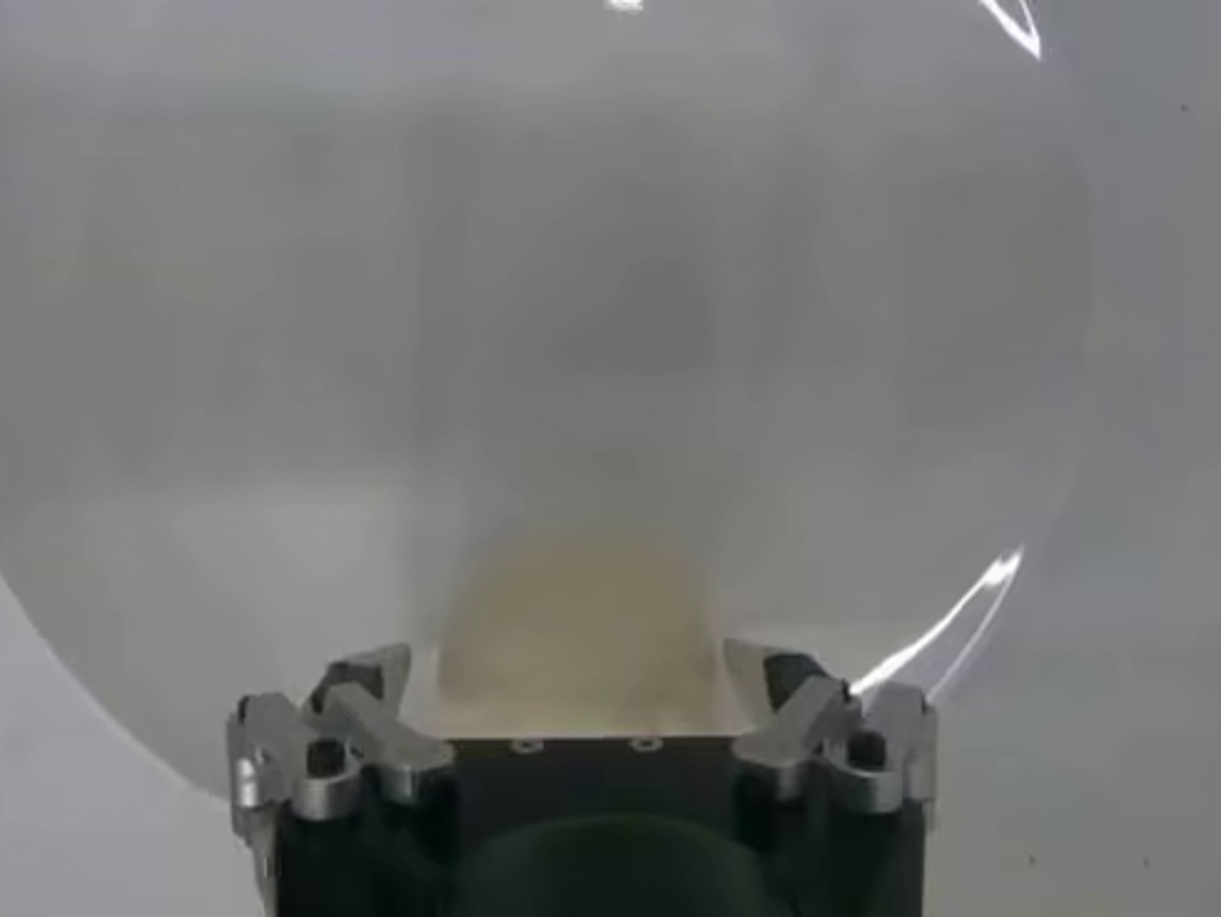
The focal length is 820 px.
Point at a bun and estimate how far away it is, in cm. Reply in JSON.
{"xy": [574, 599], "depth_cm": 23.8}
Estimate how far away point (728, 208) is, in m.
0.235
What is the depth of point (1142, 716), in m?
0.270
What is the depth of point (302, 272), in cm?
22.3
